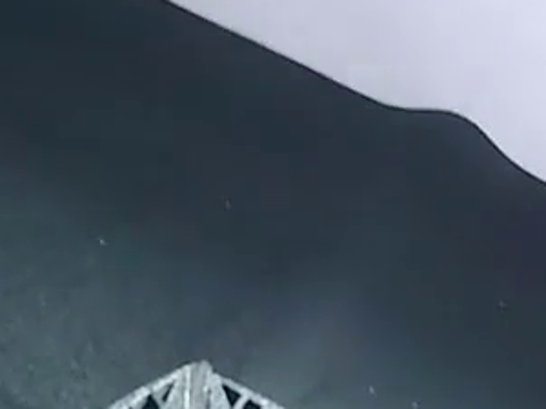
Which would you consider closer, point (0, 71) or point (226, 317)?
point (226, 317)

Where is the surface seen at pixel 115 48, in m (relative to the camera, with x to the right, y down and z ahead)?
(-0.079, -0.078, 0.424)

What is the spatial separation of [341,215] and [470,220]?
0.07 meters

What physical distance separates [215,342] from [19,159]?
11.6 centimetres

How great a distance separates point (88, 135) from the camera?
361 mm

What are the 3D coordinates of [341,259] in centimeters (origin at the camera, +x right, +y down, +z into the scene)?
(2.9, 2.3, 34.1)

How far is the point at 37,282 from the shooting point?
0.29 metres

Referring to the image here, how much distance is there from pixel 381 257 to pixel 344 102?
12.2cm

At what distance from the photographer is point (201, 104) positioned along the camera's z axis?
405 mm

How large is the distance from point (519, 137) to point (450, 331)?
173mm

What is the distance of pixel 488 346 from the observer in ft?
1.06

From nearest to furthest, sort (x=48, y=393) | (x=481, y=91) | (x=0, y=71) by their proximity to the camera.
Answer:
(x=48, y=393) < (x=0, y=71) < (x=481, y=91)

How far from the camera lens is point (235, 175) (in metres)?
0.37

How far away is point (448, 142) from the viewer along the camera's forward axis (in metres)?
0.44

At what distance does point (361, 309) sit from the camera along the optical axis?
0.32m

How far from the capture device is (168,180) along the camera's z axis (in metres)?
0.35

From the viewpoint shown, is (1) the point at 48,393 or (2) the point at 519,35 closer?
(1) the point at 48,393

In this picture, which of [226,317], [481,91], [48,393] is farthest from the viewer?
[481,91]

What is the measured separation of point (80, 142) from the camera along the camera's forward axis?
355 mm

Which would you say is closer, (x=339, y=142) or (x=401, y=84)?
(x=339, y=142)

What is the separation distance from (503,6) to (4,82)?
248mm

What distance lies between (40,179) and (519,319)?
8.06 inches

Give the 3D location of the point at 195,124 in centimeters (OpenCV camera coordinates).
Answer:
(-3.6, -3.7, 39.0)
